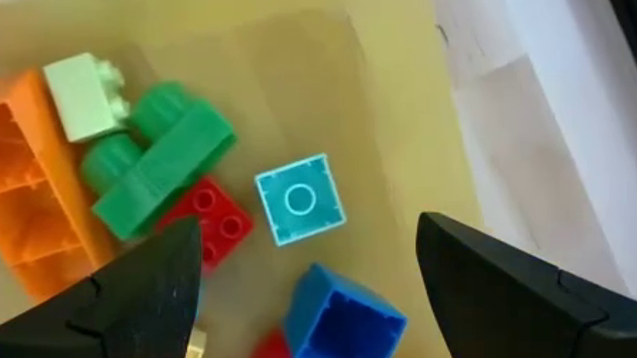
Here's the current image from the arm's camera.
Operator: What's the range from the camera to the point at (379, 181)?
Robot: About 233 millimeters.
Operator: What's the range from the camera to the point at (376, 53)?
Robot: About 230 millimeters.
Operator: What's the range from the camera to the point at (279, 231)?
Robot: About 199 millimeters.
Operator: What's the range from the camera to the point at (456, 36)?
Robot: About 237 millimeters.
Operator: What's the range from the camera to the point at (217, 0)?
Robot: About 204 millimeters.
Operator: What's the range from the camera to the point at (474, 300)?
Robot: About 93 millimeters.
